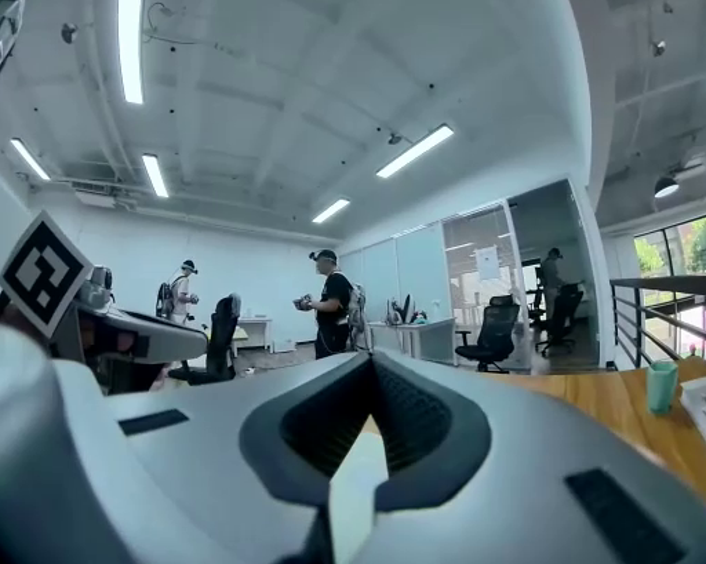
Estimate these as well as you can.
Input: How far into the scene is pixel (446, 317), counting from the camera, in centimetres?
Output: Maybe 292.2 cm.
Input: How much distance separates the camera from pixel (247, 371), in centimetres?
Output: Somewhere near 293.5 cm.
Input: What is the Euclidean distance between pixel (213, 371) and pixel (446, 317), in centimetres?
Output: roughly 292.0 cm
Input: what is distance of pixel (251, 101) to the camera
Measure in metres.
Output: It's 2.041 m away.
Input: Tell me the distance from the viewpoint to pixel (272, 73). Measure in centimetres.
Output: Maybe 167.9 cm.
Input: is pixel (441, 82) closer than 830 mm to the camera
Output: Nope
